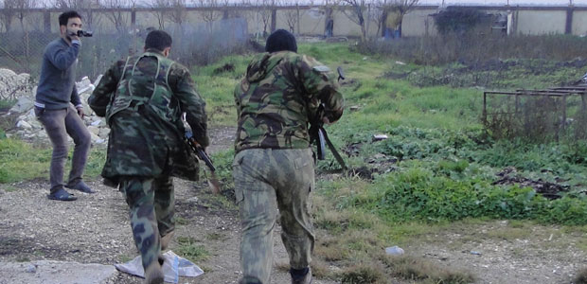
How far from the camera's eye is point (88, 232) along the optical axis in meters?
5.62

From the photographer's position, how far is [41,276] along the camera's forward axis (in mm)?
4441

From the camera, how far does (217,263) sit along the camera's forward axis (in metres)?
5.21

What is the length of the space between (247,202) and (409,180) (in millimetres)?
3353

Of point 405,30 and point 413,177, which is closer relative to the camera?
point 413,177

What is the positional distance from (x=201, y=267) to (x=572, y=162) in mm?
5012

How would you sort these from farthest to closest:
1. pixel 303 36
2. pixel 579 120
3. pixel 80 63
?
pixel 303 36 > pixel 80 63 > pixel 579 120

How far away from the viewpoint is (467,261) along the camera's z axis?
5.32m

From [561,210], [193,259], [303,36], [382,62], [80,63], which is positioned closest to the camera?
[193,259]

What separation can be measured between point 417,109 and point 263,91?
9.88 meters

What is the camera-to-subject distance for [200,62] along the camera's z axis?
21.0 metres

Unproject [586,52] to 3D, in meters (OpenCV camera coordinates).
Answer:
(10.88, -3.32, 24.70)

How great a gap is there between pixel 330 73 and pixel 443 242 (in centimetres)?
245

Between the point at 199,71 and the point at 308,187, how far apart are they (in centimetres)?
1627

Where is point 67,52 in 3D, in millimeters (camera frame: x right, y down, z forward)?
(-2065, -818, 6086)

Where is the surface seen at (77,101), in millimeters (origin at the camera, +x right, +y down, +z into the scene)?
(-2180, -406, 6707)

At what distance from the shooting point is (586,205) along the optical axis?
6.15 m

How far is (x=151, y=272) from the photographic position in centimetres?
415

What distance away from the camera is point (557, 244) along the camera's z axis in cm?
559

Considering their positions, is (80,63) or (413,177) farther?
(80,63)

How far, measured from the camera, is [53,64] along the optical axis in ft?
20.2

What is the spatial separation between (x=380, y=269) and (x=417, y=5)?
33.1 m

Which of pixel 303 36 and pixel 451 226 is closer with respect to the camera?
pixel 451 226
